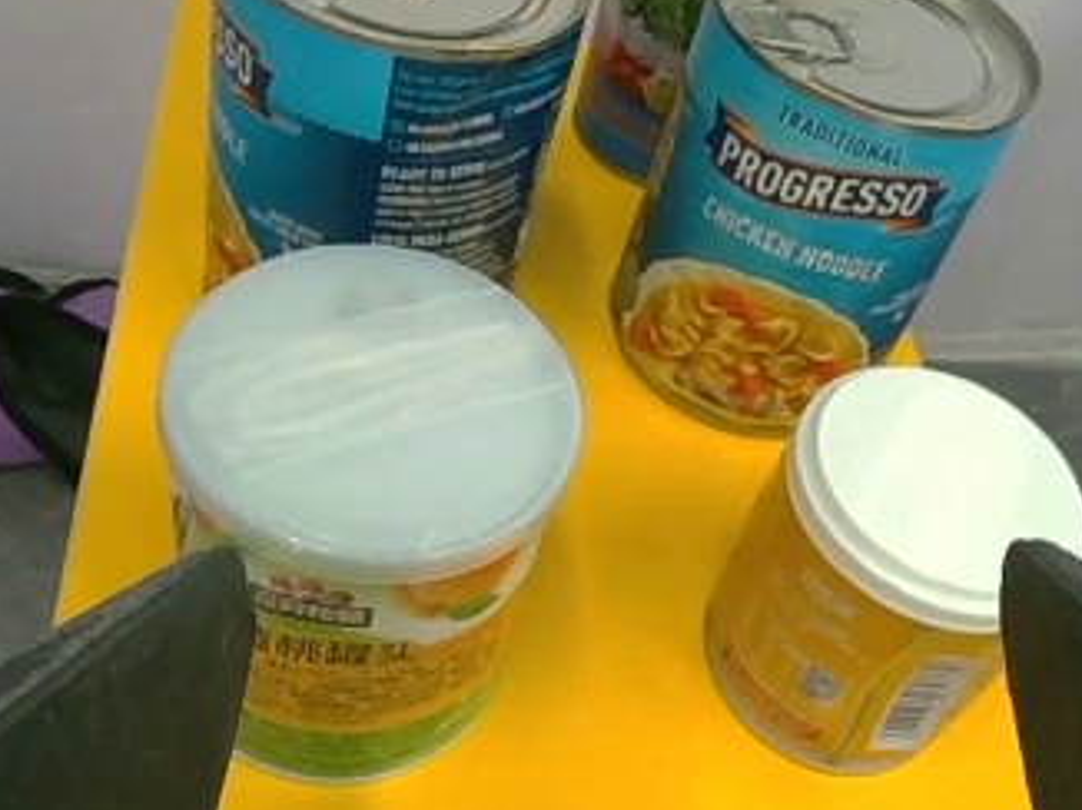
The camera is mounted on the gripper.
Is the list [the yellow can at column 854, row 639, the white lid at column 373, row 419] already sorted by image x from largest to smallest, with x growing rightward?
Yes
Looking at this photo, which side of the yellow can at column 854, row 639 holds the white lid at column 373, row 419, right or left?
Left
